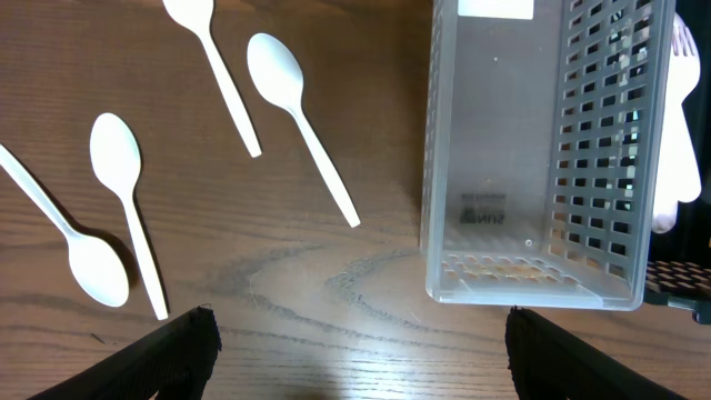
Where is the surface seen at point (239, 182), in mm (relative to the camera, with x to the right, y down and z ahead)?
(-95, -14, 287)

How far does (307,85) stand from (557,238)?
231 millimetres

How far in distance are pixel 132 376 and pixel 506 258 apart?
0.905 feet

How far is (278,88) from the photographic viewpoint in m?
0.281

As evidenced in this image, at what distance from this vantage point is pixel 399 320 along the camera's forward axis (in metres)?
0.300

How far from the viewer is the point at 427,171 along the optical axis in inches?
11.12

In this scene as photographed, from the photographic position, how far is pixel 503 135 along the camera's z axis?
0.291 meters

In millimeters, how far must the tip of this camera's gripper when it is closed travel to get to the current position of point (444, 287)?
132

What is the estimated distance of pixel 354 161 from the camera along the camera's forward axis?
0.949 feet

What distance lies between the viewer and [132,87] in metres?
0.279

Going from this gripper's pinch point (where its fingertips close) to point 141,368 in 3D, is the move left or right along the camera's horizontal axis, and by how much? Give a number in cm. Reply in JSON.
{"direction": "left", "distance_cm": 3.9}

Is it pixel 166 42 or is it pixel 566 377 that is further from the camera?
pixel 166 42

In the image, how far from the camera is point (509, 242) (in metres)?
0.297

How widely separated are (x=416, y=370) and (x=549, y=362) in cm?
25.3

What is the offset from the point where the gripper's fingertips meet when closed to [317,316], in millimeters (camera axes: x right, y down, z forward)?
(-33, 61, 202)

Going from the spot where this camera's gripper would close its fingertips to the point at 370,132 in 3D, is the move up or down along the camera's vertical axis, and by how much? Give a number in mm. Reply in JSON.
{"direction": "up", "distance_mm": 88}

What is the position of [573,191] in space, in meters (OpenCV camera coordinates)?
(0.159, -0.006, 0.265)

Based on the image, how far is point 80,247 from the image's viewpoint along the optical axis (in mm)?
284

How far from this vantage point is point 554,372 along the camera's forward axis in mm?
74

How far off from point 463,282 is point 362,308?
10.4 centimetres

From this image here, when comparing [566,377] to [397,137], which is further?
[397,137]

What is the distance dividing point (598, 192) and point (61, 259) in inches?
15.95

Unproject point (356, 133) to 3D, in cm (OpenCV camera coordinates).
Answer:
(-0.2, -5.3, 28.8)

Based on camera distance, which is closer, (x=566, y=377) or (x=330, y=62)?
(x=566, y=377)

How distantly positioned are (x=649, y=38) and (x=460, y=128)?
0.125 m
